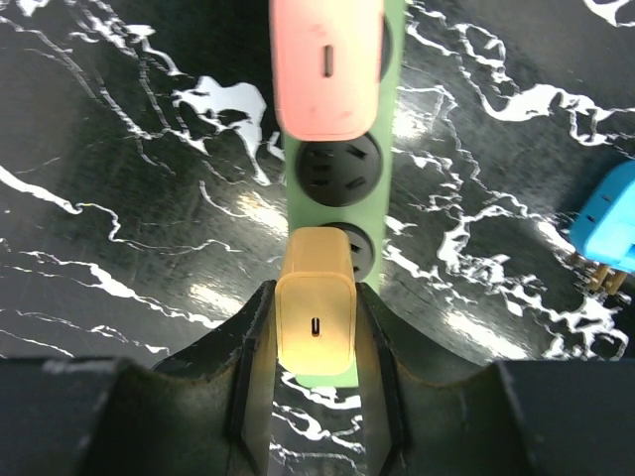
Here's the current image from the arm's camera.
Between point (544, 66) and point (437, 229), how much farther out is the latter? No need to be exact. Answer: 4 centimetres.
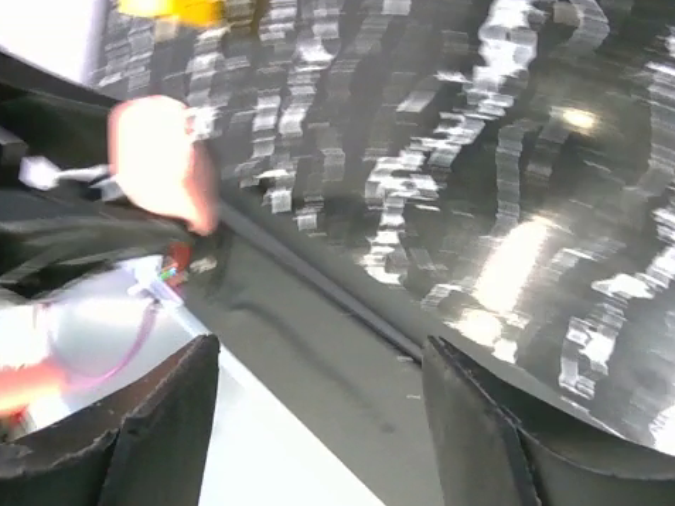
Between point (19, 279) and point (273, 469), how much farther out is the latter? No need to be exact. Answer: 30 centimetres.
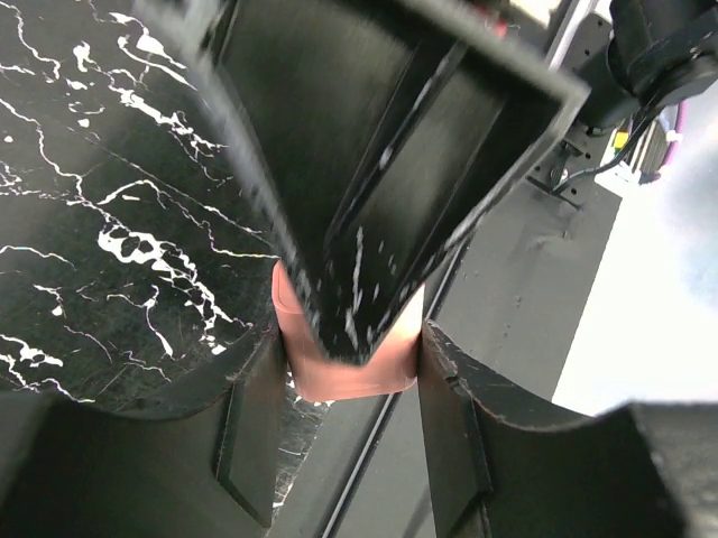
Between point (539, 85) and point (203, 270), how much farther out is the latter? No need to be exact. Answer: 24 centimetres.
